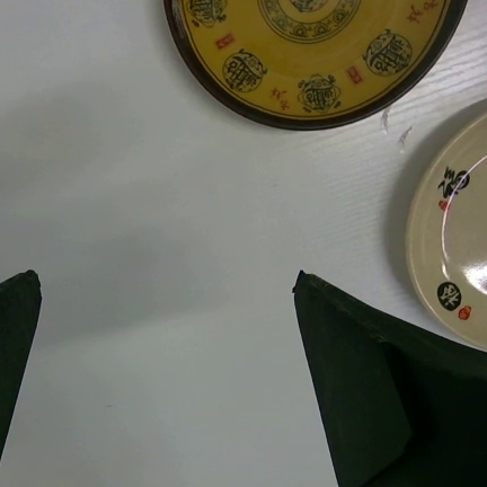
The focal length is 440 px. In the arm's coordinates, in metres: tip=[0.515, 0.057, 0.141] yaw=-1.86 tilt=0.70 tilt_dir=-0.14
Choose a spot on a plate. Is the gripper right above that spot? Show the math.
Plate: pixel (302, 42)
Going straight down, the gripper lands at: (199, 222)
Error right in the image ~ 0.057 m
Error up in the image ~ 0.100 m
Image right, in the arm's axes = (cos(yaw), sin(yaw)) = (cos(-1.86), sin(-1.86)) = (-0.285, -0.958)
Image up, in the arm's axes = (-sin(yaw), cos(yaw)) = (0.958, -0.285)
Move = error right * image right + error up * image up = 0.057 * (-0.285, -0.958) + 0.100 * (0.958, -0.285) = (0.080, -0.083) m
New position = tip + move = (0.515, 0.057) + (0.080, -0.083) = (0.595, -0.026) m
Distance to move = sqrt(0.080**2 + (-0.083)**2) = 0.115 m
Lined up (within 0.02 m)? 0.115 >= 0.02, so no
